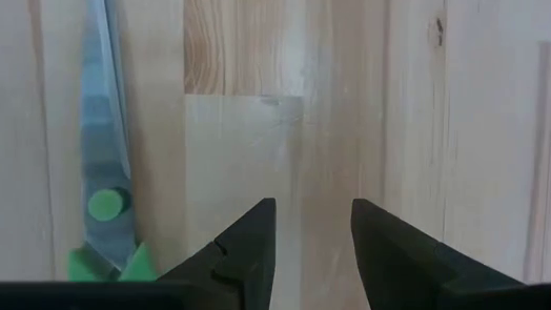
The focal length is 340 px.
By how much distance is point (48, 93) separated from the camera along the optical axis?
0.366ft

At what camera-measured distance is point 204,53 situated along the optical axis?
0.120 m

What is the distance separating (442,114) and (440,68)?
0.019 metres

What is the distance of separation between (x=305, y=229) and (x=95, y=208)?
7.5 cm

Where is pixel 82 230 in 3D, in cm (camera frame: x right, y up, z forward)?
(-6.6, -2.6, 11.7)

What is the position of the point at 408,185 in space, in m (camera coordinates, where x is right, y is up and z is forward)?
(0.056, -0.013, 0.142)

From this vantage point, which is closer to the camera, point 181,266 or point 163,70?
point 181,266

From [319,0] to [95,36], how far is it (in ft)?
0.259

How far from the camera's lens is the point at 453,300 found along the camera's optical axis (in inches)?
2.09

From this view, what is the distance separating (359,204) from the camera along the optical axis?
0.102m

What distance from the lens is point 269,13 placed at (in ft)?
0.405

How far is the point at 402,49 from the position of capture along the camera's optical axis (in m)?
0.136

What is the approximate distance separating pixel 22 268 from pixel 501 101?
0.197 meters

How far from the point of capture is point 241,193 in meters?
0.128

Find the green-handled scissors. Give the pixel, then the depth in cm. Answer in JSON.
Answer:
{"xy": [103, 189], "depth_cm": 11.2}

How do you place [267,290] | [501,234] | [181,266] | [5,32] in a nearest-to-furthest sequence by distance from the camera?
1. [181,266]
2. [267,290]
3. [5,32]
4. [501,234]

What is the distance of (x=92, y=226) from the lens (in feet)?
0.370
